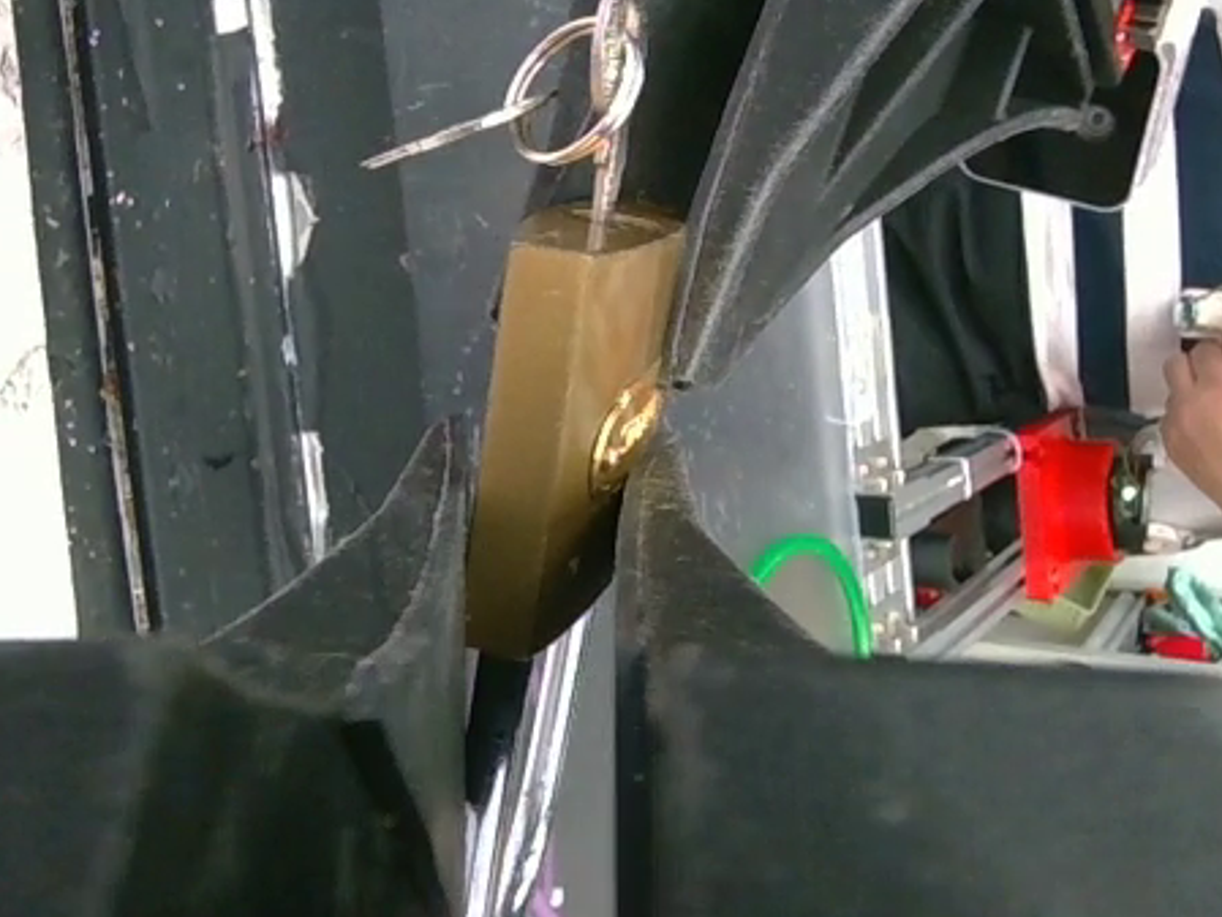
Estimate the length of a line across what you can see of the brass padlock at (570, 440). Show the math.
True size ≈ 4.4 cm
Edge pixels: (545, 646), (594, 246)
Apparent size = √((594 - 545)² + (646 - 246)²) = 403 px
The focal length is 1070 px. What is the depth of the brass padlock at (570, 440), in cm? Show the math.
Depth = focal length × true size / apparent size = 1070 × 4.4 / 403 = 11.7 cm
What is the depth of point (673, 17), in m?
0.143
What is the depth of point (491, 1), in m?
0.489
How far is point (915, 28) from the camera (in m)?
0.147
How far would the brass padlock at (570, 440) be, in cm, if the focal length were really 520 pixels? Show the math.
Depth = focal length × true size / apparent size = 520 × 4.4 / 403 = 5.7 cm
